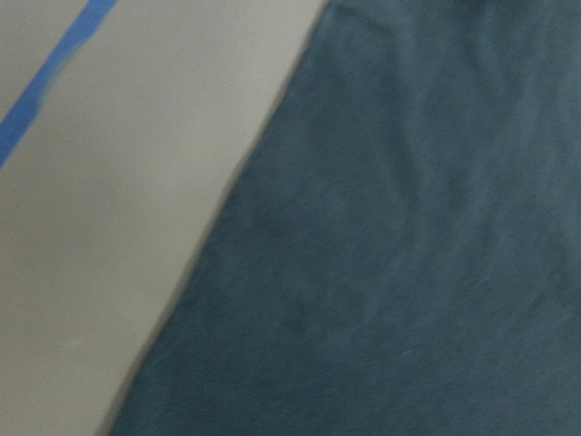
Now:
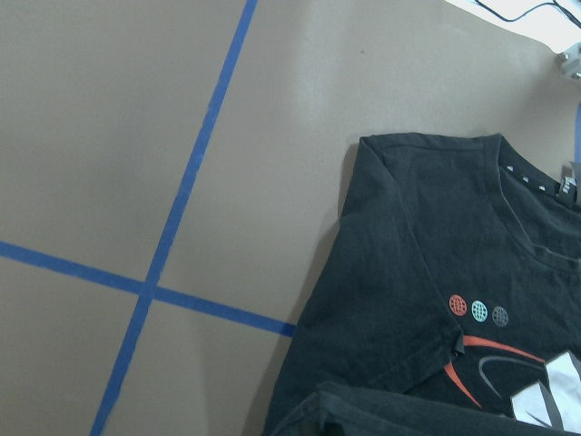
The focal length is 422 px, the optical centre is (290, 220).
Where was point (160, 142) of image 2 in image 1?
out of view
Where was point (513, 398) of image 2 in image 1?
out of view
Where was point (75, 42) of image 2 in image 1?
out of view
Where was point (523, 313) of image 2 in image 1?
out of view
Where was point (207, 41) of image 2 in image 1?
out of view
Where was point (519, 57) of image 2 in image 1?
out of view
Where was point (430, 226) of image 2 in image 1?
out of view
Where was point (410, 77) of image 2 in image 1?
out of view
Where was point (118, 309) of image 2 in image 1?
out of view
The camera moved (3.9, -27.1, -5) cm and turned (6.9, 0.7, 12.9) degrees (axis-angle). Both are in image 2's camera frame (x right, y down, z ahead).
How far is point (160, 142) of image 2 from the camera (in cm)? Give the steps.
In image 1: out of view, so can't triangulate
Depth ≈ 34.8 cm
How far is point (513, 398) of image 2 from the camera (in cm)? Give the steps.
In image 1: out of view, so can't triangulate
Depth ≈ 37.4 cm
